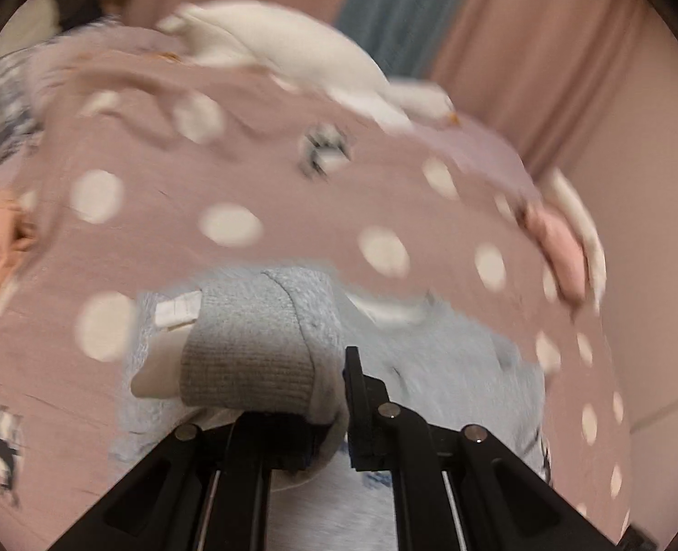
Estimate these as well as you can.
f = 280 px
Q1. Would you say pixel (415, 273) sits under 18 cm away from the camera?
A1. no

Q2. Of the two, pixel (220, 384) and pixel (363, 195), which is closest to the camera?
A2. pixel (220, 384)

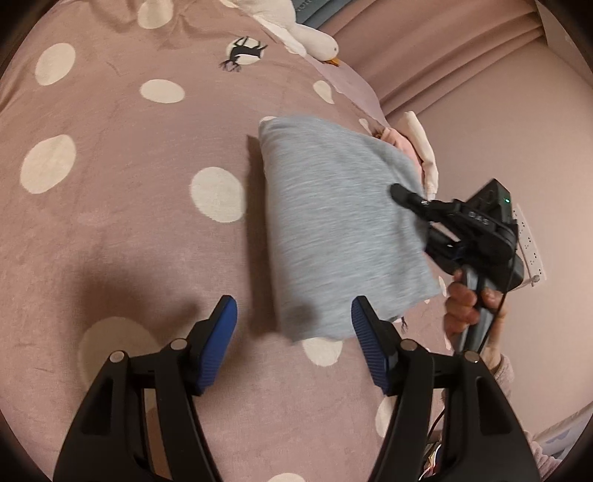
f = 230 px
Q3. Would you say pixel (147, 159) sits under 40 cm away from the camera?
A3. yes

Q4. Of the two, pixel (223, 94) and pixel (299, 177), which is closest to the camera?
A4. pixel (299, 177)

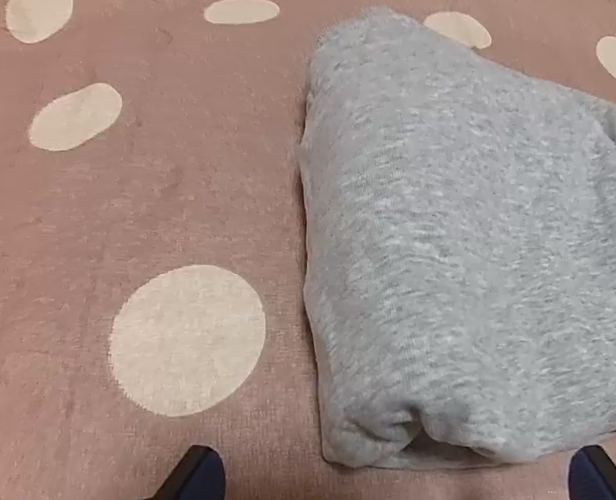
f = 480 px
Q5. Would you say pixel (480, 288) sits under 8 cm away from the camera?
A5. no

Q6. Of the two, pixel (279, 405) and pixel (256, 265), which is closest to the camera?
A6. pixel (279, 405)

